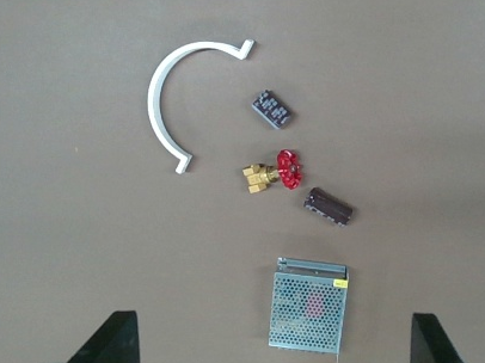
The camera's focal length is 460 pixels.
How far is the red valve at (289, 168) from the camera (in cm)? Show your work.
Actual size ~ 4.9 cm
Edge pixels: (289, 151), (289, 189)
Size in pixels = 189 - 151 = 38 px
Distance = focal length * actual size / size in pixels = 460 * 4.9 / 38 = 59.3 cm
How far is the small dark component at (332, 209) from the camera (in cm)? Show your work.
Actual size ~ 6.2 cm
Edge pixels: (308, 196), (349, 218)
Size in pixels = sqrt((349 - 308)**2 + (218 - 196)**2) = 47 px
Distance = focal length * actual size / size in pixels = 460 * 6.2 / 47 = 60.7 cm
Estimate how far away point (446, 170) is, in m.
0.62
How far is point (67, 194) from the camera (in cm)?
65.5
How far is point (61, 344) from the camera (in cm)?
69.7
